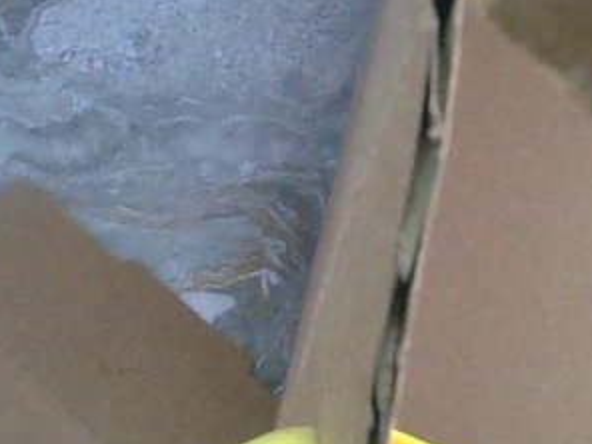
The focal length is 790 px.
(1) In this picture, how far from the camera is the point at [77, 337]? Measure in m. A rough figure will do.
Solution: 0.27 m
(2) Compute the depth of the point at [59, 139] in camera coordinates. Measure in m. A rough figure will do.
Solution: 0.29 m
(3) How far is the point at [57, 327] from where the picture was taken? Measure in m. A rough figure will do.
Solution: 0.27 m
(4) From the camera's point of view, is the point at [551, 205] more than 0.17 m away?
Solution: yes
